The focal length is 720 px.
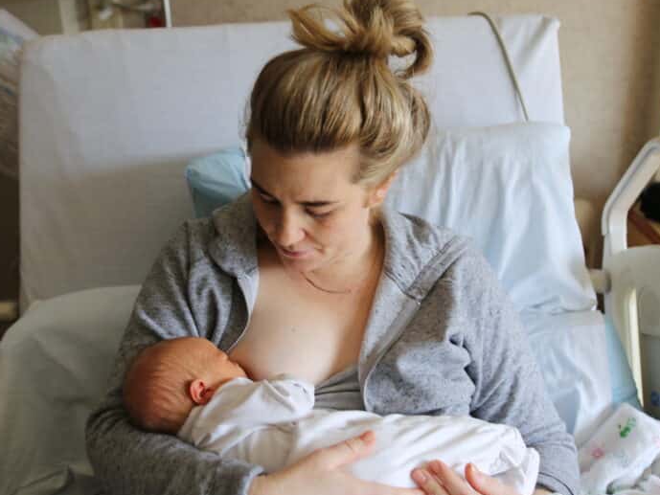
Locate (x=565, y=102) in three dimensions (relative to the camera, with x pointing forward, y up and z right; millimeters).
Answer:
(1892, 376, 611)

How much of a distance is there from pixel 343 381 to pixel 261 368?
0.12 meters

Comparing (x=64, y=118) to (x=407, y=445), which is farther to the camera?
(x=64, y=118)

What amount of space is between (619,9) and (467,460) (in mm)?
1321

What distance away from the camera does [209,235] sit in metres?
1.13

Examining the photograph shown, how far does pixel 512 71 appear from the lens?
1.53 metres

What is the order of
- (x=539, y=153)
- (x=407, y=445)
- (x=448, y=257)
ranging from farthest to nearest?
1. (x=539, y=153)
2. (x=448, y=257)
3. (x=407, y=445)

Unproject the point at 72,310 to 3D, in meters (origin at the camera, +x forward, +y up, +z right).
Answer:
(1.26, -0.11, -0.45)

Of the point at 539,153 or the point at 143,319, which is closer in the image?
the point at 143,319

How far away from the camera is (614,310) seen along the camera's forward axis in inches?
53.5

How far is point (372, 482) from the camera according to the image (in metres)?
0.90

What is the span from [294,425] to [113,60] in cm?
87

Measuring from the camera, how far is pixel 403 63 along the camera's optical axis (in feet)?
4.81

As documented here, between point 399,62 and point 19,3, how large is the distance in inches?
38.8

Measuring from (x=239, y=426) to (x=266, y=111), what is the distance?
0.41 meters

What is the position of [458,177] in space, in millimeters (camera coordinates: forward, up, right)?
(1341, 129, 236)

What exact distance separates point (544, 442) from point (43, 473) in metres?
0.83

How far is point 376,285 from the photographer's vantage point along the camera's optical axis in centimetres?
110

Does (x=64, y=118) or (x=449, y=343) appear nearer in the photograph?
(x=449, y=343)

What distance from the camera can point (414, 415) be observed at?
1.04 meters

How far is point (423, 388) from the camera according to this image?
40.3 inches

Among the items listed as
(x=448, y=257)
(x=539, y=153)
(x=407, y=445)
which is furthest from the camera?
(x=539, y=153)

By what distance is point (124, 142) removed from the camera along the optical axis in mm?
1424
